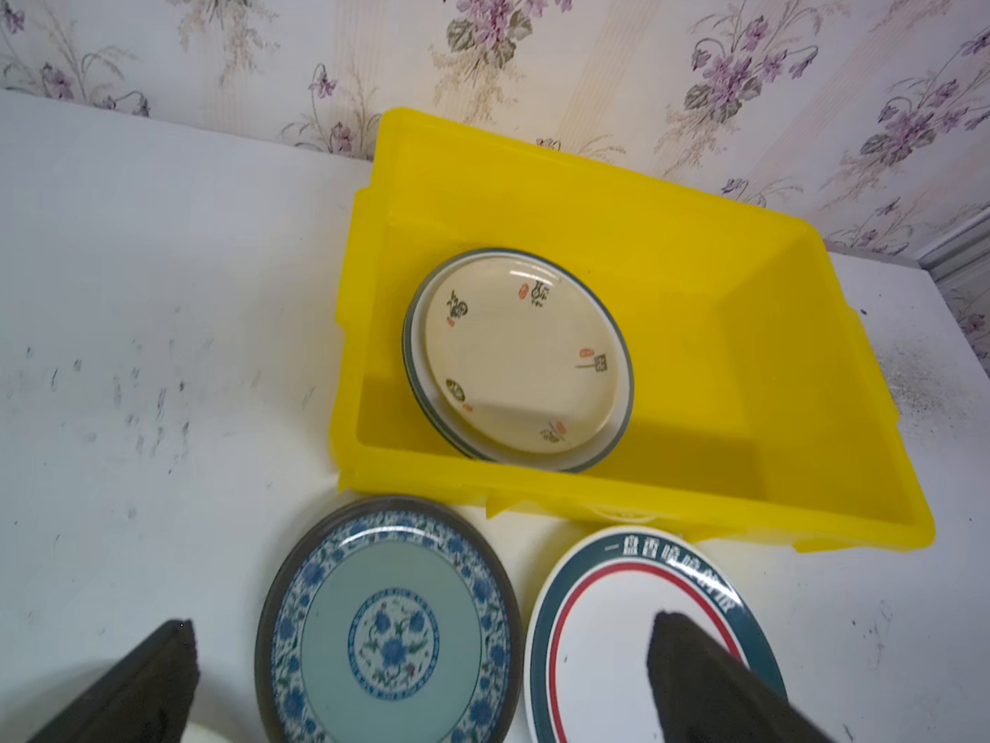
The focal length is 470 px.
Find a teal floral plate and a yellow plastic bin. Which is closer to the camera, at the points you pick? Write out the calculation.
Teal floral plate: pixel (391, 638), depth ≈ 27.4 cm
Yellow plastic bin: pixel (762, 447), depth ≈ 38.6 cm
Compare the depths: 27.4 < 38.6
Answer: teal floral plate
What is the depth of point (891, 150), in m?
0.494
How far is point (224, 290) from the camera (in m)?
0.348
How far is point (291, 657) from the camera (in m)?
0.255
